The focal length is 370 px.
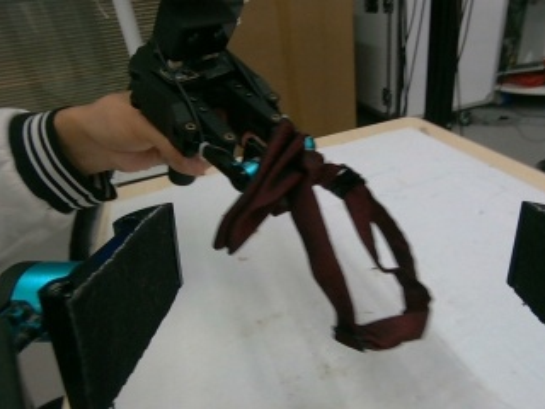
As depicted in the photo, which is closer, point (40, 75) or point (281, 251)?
point (281, 251)

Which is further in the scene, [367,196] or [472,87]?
[472,87]

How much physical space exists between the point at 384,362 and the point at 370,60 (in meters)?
2.29

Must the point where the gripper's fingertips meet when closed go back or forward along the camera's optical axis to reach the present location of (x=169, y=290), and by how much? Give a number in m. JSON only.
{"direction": "back", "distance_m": 0.018}

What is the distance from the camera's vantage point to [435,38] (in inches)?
49.11

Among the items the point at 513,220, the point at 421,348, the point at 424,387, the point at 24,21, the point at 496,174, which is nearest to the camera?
the point at 424,387

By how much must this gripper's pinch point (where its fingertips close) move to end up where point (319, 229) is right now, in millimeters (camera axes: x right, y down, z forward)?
(3, 5, 56)

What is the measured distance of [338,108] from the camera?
80.80 inches

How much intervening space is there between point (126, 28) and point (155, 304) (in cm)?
216.3

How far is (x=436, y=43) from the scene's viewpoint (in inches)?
49.33

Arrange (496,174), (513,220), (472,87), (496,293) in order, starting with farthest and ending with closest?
(472,87), (496,174), (513,220), (496,293)

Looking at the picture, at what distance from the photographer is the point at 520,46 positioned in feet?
8.62

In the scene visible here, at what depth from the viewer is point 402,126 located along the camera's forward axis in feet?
2.31

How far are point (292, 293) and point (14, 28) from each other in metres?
2.28

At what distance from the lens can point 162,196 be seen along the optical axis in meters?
0.55

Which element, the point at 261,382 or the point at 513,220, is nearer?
the point at 261,382

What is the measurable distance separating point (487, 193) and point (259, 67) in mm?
1600

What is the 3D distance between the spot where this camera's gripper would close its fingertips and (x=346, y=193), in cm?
10.3

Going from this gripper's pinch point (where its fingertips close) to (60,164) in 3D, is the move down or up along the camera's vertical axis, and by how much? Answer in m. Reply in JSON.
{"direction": "up", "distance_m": 0.035}

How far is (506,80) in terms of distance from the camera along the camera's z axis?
8.169 ft

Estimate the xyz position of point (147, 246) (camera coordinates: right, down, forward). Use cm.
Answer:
(-2.7, 0.9, 8.2)

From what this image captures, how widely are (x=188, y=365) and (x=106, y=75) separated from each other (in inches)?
87.04

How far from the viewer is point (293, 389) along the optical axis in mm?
261

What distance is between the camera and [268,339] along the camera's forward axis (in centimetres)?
30.1

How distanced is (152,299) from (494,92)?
2952 millimetres

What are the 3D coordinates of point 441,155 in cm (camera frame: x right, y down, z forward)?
(25.4, -7.3, 53.3)

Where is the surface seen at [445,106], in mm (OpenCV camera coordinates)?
(666, -377, 1366)
